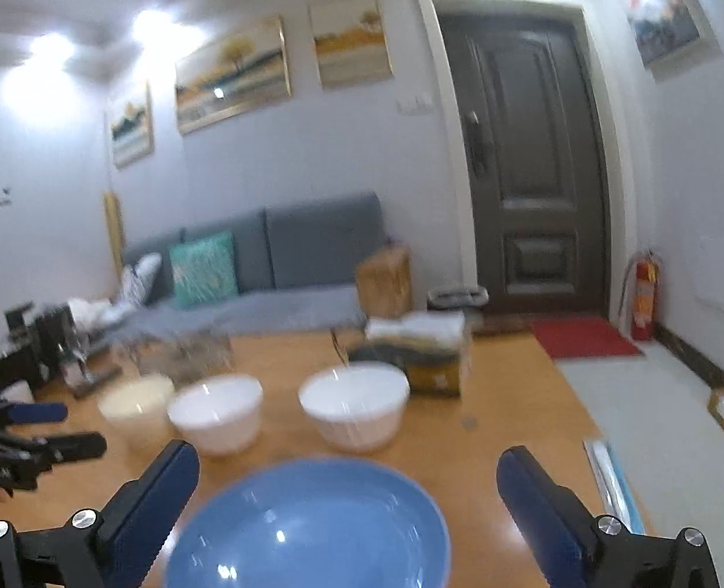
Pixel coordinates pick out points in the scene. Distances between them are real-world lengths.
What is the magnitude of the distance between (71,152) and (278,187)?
5.285ft

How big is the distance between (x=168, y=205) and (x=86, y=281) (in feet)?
2.580

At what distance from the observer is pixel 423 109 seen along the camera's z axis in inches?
66.64

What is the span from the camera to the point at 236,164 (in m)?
1.946

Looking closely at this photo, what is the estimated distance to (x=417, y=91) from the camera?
1672 millimetres

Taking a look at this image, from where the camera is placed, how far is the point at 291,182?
1.914 m

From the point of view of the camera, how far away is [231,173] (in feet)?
6.438

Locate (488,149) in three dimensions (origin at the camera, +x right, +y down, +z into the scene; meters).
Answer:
(0.727, -0.852, 1.865)

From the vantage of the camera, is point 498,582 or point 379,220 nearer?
point 498,582

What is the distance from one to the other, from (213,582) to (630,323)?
2.221 meters

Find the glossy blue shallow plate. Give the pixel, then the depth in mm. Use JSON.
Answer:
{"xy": [309, 579], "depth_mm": 190}

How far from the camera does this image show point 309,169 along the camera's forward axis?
1880 millimetres

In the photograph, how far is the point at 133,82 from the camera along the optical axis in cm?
190.4

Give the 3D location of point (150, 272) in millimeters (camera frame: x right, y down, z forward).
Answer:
(-1325, -177, 1975)

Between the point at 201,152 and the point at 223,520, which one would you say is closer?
the point at 223,520

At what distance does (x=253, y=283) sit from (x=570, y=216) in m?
1.902

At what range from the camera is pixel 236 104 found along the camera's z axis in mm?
1844

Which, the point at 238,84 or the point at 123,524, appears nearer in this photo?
the point at 123,524
